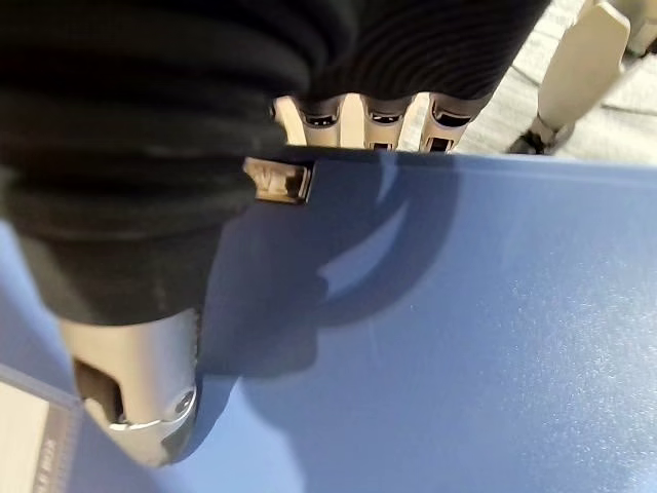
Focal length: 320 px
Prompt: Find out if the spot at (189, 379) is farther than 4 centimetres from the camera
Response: yep

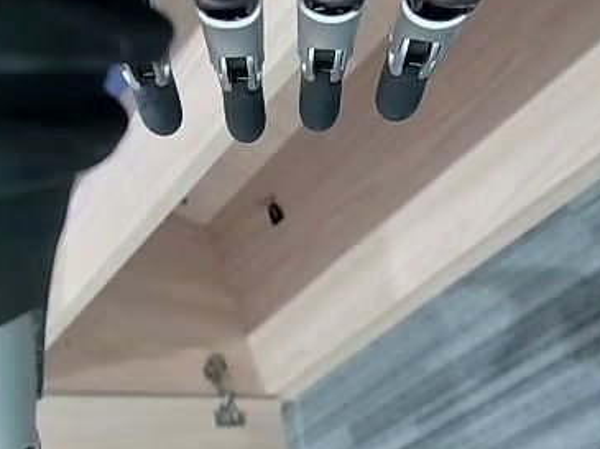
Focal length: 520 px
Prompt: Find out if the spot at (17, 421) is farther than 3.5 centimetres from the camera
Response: yep

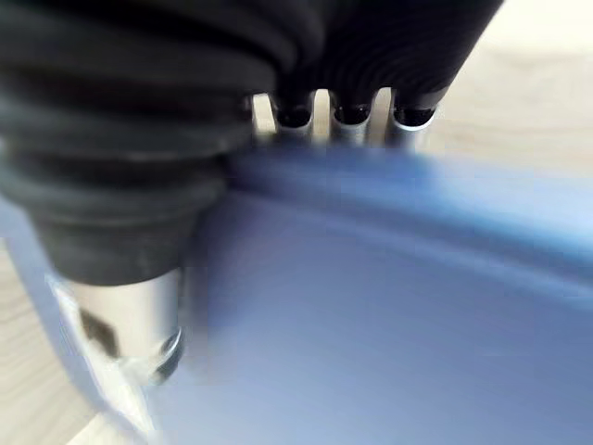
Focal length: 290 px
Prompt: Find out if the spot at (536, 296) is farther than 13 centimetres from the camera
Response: nope

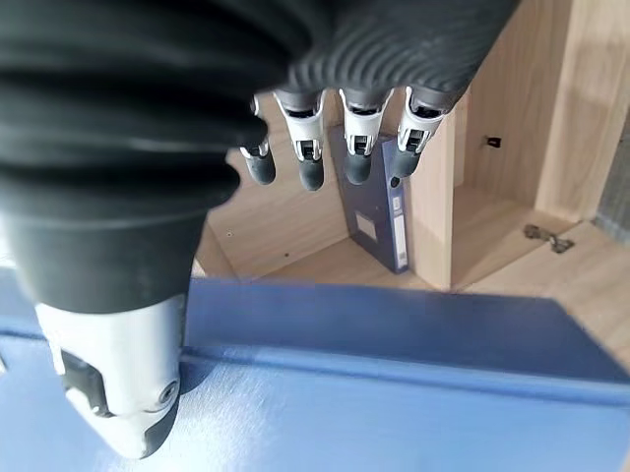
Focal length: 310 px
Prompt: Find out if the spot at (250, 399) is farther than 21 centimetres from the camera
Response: nope

